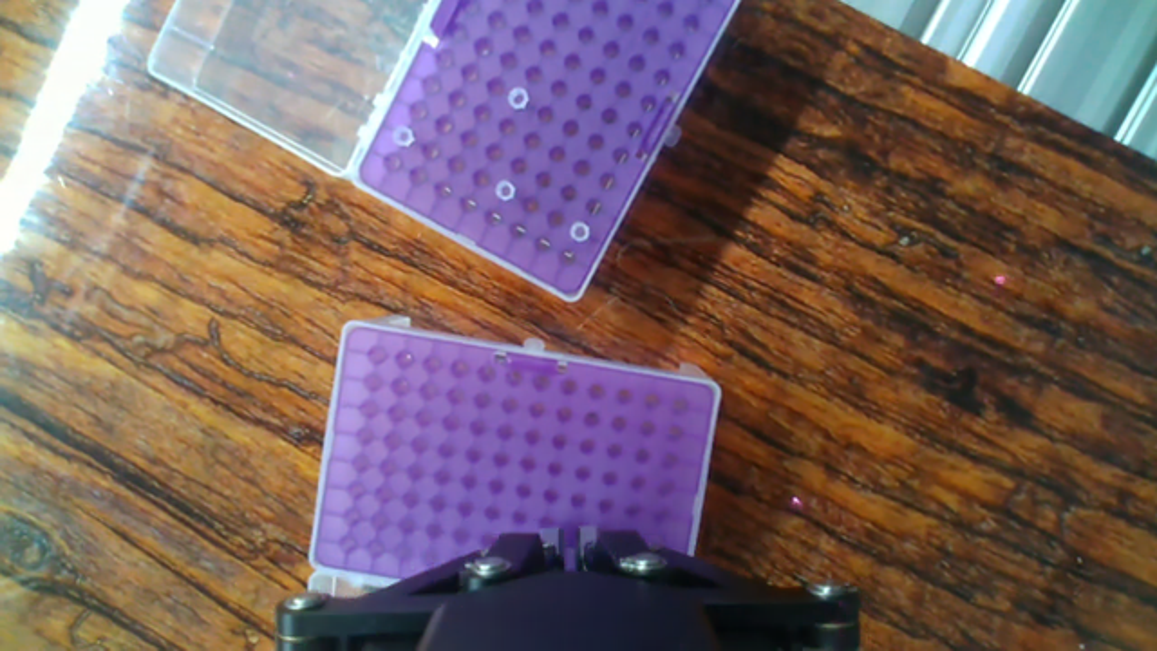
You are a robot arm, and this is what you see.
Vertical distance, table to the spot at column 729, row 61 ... 0.0 cm
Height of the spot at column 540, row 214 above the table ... 4.4 cm
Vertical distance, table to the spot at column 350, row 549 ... 6.4 cm
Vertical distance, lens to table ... 30.1 cm
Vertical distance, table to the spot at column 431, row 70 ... 4.4 cm
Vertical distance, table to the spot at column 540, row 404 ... 4.1 cm
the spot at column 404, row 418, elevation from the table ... 4.2 cm
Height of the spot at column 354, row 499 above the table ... 5.8 cm
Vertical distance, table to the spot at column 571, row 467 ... 4.8 cm
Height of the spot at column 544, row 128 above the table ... 4.4 cm
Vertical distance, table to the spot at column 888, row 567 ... 0.0 cm
